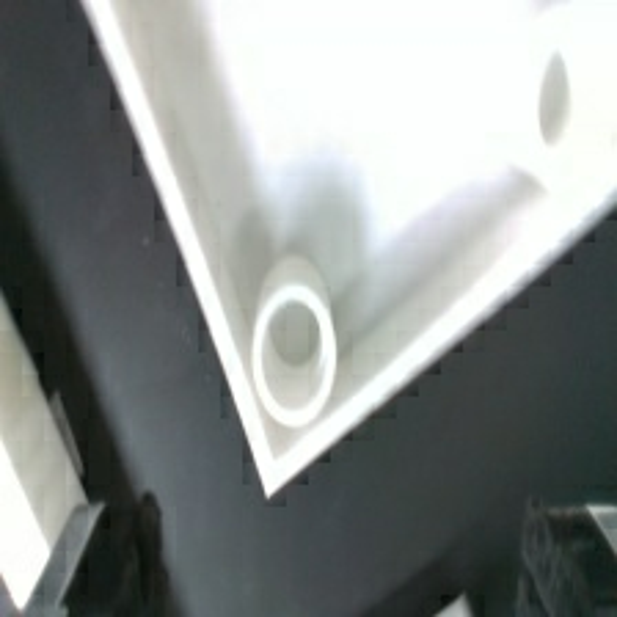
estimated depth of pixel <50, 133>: 18 centimetres
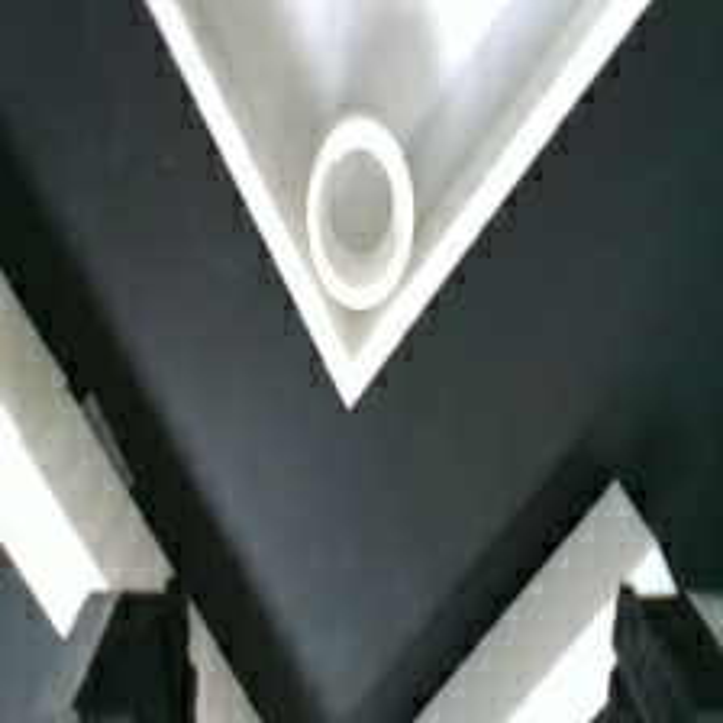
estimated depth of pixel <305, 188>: 18 centimetres
